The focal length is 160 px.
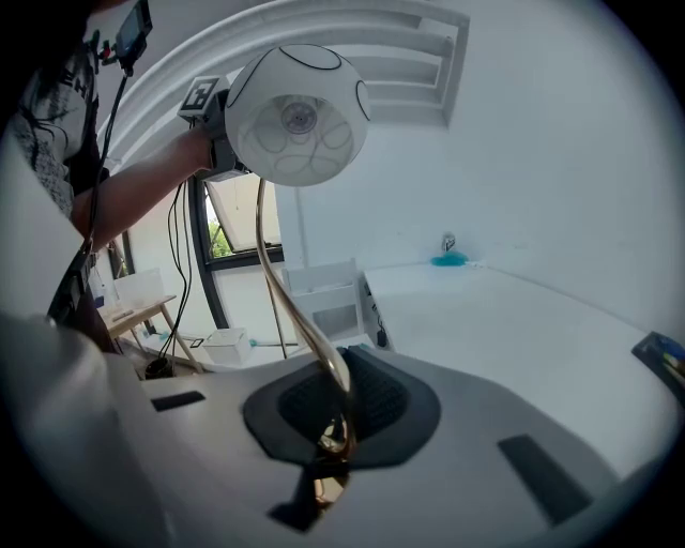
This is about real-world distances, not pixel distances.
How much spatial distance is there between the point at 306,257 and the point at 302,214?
234 millimetres

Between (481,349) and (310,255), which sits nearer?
(481,349)

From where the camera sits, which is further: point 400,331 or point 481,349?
point 400,331

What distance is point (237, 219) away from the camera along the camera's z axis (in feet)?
4.266

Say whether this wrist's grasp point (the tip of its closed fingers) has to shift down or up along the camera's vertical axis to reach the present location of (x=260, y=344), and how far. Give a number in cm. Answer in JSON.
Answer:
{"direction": "down", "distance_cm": 62.8}

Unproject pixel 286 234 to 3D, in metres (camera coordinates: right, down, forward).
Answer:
(-0.313, -0.195, 0.810)

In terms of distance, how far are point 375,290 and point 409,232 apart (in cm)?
46.3

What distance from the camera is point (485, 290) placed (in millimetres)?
409

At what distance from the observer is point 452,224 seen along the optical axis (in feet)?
2.676

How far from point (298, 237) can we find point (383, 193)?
1.668 feet

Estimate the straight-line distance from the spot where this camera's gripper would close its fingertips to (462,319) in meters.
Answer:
0.331

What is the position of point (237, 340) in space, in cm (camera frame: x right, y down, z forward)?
(-85.8, 54.7, 107.6)

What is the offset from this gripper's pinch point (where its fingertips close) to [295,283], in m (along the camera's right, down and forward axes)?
(-0.227, 0.000, 0.632)

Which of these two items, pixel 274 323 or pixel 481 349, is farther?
pixel 274 323

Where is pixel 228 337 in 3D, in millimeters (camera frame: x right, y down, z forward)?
(-978, 551, 1117)

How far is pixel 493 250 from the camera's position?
2.142 feet

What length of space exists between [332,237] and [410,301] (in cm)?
55.9

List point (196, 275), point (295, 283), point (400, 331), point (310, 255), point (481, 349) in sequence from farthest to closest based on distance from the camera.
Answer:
point (196, 275) > point (310, 255) > point (295, 283) > point (400, 331) > point (481, 349)

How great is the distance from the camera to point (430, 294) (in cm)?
45.4

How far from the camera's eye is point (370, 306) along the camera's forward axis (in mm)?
871

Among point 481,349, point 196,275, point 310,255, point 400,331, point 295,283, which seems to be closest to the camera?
point 481,349

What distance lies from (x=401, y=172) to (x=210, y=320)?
1.993 m

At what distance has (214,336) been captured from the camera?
1124 mm

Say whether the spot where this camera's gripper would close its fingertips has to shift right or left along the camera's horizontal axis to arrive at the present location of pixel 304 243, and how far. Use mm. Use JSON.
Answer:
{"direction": "left", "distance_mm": 217}

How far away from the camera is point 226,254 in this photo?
138.7cm

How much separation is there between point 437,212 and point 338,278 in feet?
2.168

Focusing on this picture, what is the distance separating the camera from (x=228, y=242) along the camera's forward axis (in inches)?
55.06
